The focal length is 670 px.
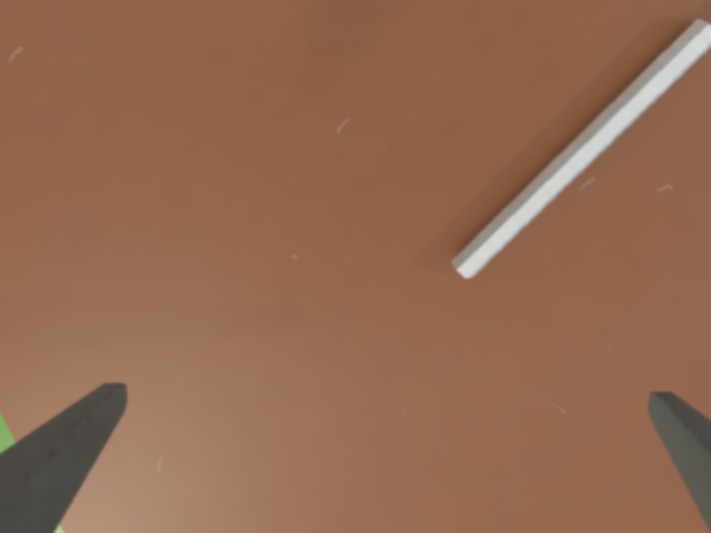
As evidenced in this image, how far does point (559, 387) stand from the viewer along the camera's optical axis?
0.154 metres

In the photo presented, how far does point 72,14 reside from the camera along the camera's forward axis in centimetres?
13.1

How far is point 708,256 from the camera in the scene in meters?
0.140

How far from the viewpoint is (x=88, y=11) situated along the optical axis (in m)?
0.131

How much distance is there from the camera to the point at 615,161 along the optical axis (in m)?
0.134

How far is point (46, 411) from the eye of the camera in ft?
0.543

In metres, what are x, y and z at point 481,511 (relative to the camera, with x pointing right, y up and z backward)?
(0.031, -0.060, -0.168)

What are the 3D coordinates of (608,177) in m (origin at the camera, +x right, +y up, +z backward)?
(0.053, 0.019, -0.135)

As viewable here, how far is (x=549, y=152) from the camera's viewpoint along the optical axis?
134mm

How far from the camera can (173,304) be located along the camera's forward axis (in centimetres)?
15.3

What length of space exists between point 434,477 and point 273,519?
0.042 metres

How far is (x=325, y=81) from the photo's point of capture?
0.434ft

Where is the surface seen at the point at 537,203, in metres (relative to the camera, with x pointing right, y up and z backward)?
(0.037, 0.013, -0.133)
